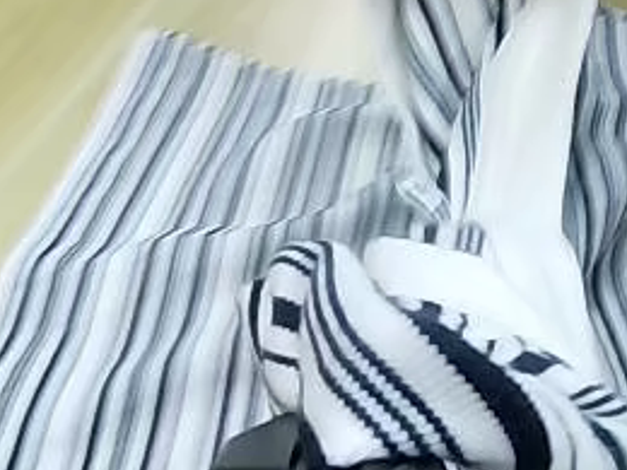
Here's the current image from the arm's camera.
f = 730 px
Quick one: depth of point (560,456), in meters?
0.080 m
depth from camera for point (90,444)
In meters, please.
0.198 m
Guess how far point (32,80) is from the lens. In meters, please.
0.332 m
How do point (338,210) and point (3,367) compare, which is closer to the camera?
point (3,367)
